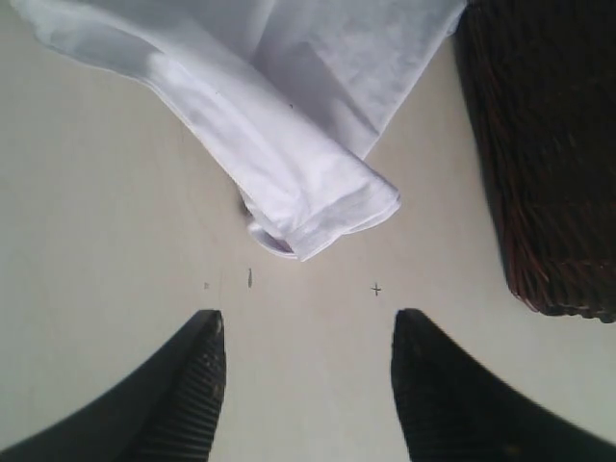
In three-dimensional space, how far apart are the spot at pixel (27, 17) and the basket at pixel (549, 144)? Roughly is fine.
369 mm
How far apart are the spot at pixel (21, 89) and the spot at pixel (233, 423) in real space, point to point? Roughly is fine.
Best guess: 263 mm.
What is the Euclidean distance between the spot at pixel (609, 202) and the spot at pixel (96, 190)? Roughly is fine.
My estimate is 340 mm.
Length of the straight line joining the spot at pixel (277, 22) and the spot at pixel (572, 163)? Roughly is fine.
Straight line: 235 mm.
